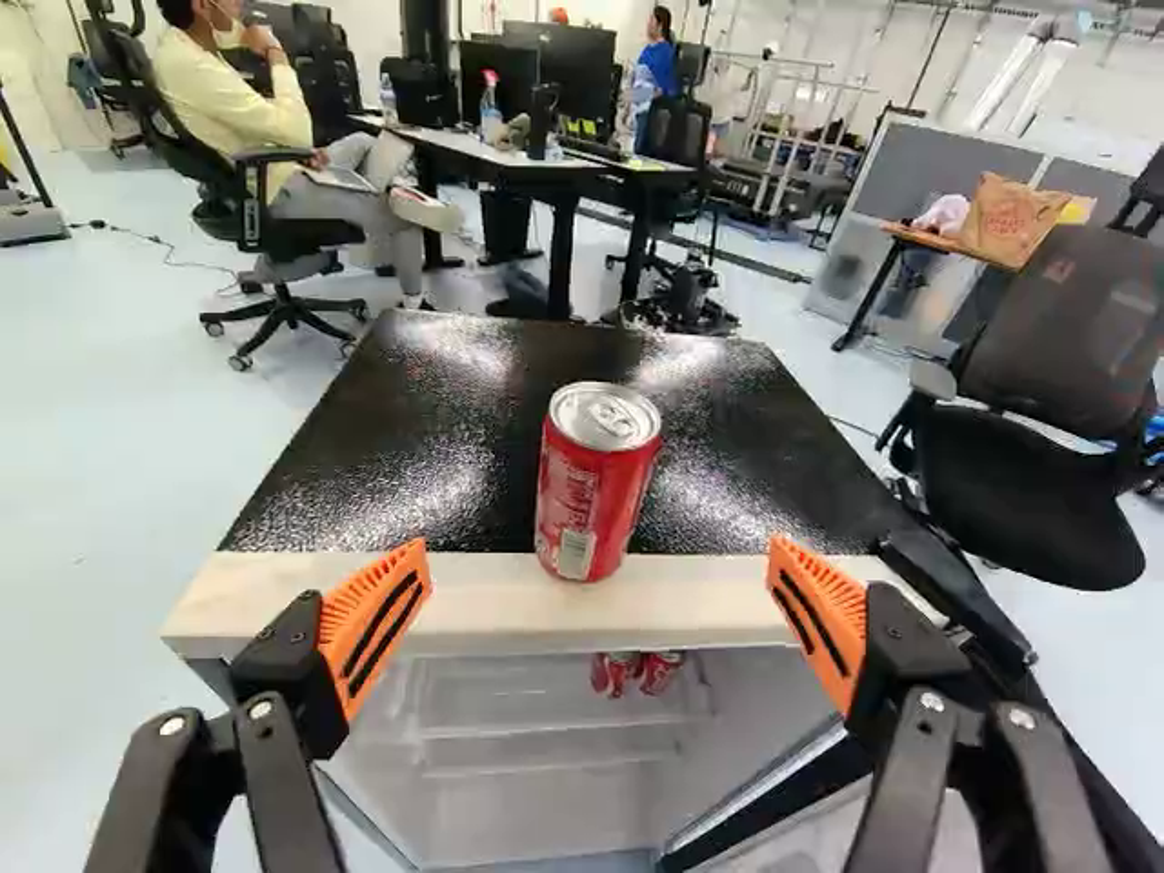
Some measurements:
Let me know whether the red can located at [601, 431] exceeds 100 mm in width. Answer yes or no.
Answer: No.
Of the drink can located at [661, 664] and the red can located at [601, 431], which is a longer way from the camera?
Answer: drink can
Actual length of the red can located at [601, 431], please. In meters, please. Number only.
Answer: 0.11
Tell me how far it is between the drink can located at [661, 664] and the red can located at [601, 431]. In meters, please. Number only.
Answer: 0.43
